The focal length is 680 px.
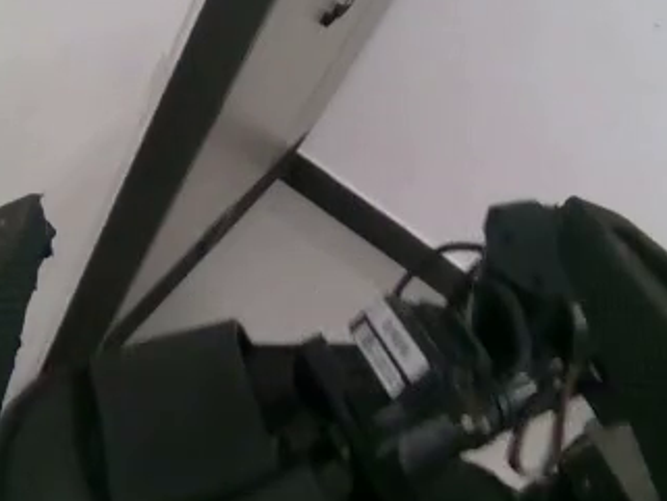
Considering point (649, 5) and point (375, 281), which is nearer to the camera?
point (649, 5)

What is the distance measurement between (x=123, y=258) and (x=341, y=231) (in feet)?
2.17

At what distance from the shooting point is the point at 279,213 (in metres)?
1.15

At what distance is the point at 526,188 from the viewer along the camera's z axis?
1.08 m

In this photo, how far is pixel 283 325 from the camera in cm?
101.7

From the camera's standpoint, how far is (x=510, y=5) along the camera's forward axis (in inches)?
37.65

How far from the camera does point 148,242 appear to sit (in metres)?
0.61

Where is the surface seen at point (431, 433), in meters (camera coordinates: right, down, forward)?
(0.034, 0.066, 0.247)

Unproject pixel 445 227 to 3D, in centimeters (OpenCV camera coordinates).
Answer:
(18.0, -3.8, 115.5)

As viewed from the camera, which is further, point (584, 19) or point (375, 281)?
point (375, 281)

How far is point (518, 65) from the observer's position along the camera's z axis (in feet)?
3.27

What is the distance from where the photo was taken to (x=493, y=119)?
1044 mm

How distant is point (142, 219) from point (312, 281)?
22.39 inches

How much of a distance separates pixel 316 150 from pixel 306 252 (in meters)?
0.17

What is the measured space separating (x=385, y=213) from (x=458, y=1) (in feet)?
1.19

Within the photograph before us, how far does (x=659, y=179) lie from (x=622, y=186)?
1.94 inches

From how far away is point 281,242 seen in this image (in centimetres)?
111.7

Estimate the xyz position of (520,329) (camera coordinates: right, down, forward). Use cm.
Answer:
(7.1, 3.1, 27.3)

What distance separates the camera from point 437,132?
107.3 cm

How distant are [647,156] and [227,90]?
0.73m
